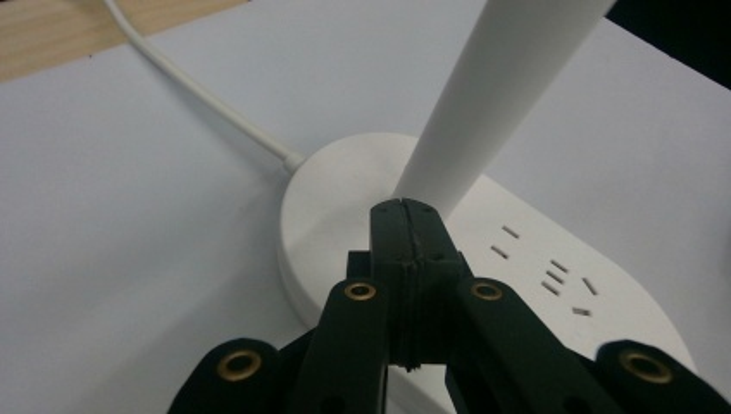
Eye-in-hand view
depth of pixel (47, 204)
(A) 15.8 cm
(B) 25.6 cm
(A) 15.8 cm
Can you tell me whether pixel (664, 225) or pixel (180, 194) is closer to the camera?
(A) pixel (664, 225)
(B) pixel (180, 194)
(B) pixel (180, 194)
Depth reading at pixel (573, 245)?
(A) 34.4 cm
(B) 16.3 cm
(B) 16.3 cm
